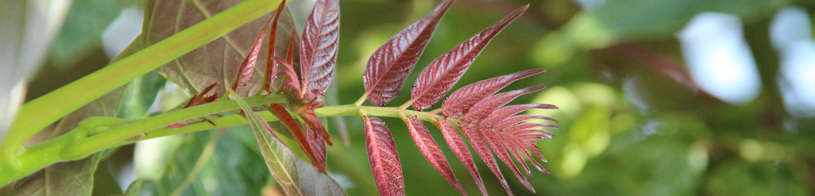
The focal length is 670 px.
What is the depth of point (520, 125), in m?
0.196
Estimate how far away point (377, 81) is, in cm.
18.4
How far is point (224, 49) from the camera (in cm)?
22.3
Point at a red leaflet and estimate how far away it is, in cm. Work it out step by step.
Location: (454, 64)
Endpoints: (412, 103), (528, 5)
Span in pixels = sqrt((528 - 412)^2 + (103 - 5)^2) = 152 px
Actual span ≈ 4.2 cm
Distance from the camera = focal length * actual span / span in pixels = 670 * 4.2 / 152 = 18.5 cm
